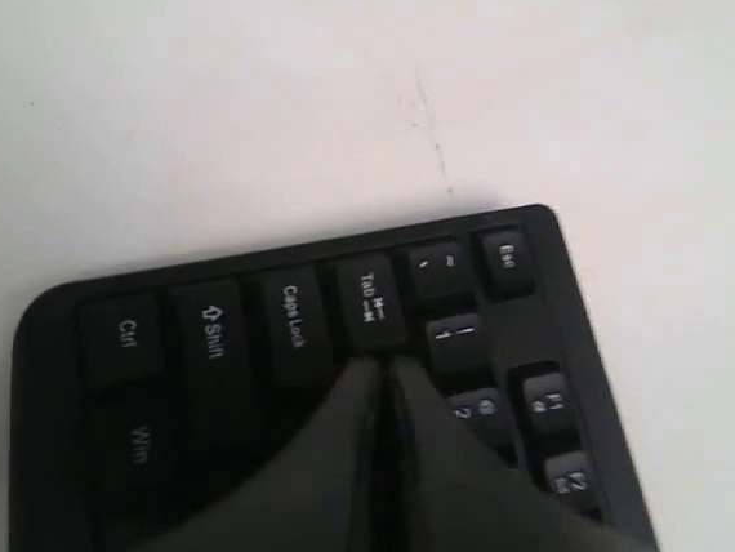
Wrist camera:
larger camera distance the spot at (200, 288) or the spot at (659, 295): spot at (659, 295)
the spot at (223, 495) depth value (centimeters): 14.1
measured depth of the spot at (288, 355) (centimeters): 15.0
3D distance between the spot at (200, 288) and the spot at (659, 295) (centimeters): 13.9
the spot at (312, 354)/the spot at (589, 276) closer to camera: spot at (312, 354)
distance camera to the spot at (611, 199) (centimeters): 20.5
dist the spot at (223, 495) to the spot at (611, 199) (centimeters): 14.7
